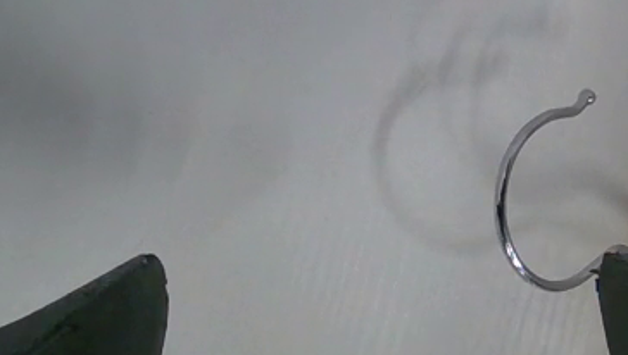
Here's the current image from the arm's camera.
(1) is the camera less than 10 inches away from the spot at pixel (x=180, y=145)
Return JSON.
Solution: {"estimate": true}
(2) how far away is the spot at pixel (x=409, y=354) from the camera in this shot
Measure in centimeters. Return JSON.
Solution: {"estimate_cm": 20.5}
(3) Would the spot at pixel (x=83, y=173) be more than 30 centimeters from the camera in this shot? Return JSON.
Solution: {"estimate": false}
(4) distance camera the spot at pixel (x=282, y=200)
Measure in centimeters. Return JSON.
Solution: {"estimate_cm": 19.3}
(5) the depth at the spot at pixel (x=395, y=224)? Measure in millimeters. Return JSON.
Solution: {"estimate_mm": 203}
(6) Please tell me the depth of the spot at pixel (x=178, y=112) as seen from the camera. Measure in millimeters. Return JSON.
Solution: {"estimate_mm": 184}
